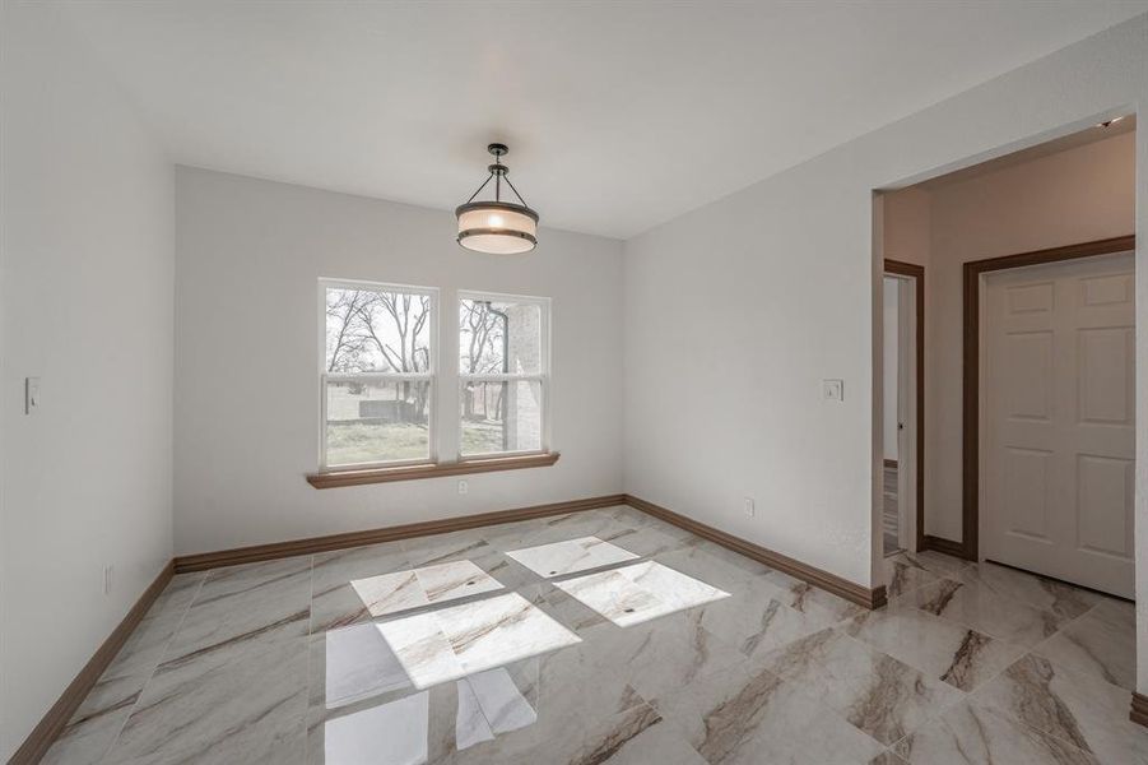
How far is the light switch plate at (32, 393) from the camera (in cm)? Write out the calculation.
Endpoints: (30, 376), (30, 413)
Real size ~ 12.6 cm
Size in pixels = 413 - 376 = 37 px
Focal length ~ 510 px
Distance = focal length * real size / size in pixels = 510 * 12.6 / 37 = 173.7 cm
